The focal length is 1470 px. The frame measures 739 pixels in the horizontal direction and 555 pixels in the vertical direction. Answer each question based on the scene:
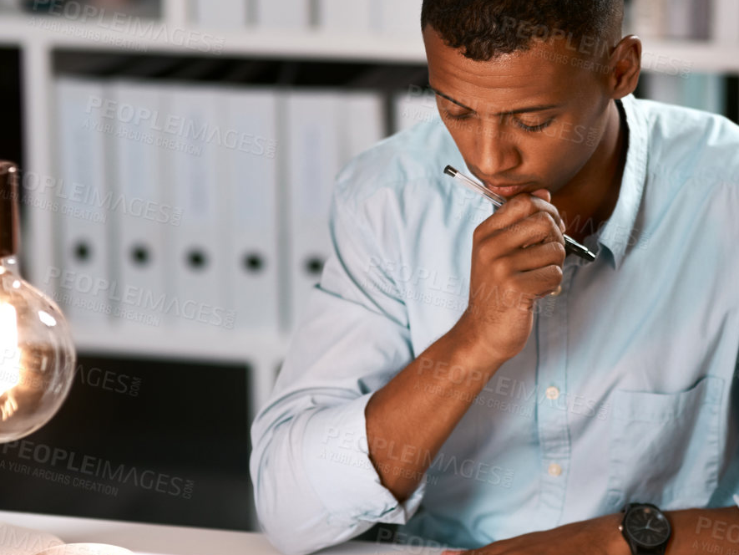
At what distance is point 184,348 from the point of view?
2.39 m

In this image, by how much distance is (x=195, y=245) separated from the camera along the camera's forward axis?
7.72 ft

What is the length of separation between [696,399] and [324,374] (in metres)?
0.39

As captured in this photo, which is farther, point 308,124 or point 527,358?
point 308,124

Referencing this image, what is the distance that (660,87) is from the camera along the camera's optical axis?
2.19 meters

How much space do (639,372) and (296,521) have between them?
0.39m

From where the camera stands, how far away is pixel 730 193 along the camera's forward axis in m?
1.52

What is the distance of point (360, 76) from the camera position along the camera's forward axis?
2.39 meters

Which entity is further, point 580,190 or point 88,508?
point 88,508

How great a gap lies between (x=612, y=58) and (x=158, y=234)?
1.10 metres

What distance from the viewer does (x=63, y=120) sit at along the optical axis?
2372mm

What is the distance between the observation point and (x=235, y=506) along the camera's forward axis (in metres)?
2.92

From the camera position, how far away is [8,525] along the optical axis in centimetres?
148

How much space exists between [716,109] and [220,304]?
841 millimetres

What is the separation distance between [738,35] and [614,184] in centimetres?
65

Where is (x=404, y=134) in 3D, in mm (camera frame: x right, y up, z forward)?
(39, 158, 1631)

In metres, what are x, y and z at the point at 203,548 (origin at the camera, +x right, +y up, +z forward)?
(-0.16, -0.26, 1.42)

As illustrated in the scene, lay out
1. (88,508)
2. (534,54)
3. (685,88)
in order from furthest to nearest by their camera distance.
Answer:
(88,508) > (685,88) > (534,54)

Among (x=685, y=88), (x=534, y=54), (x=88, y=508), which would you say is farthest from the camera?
(x=88, y=508)

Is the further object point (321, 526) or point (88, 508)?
point (88, 508)

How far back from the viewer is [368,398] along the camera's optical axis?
1.45m

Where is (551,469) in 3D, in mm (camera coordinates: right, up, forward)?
(192, -202, 1540)

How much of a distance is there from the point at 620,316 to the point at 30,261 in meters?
1.29
